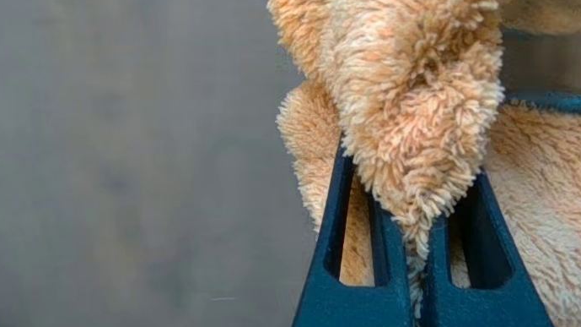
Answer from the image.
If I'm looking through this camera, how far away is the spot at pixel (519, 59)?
21.0 centimetres
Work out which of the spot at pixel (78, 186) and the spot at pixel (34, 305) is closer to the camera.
the spot at pixel (78, 186)
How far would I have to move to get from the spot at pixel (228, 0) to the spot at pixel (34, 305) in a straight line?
30.7 centimetres
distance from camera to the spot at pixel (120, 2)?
30.2 centimetres
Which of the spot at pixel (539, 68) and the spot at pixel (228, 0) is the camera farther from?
the spot at pixel (228, 0)
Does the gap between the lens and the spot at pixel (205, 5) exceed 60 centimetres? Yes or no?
no
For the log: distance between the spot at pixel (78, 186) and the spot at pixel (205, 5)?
16.5 centimetres
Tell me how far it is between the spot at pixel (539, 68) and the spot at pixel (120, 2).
21.9 centimetres
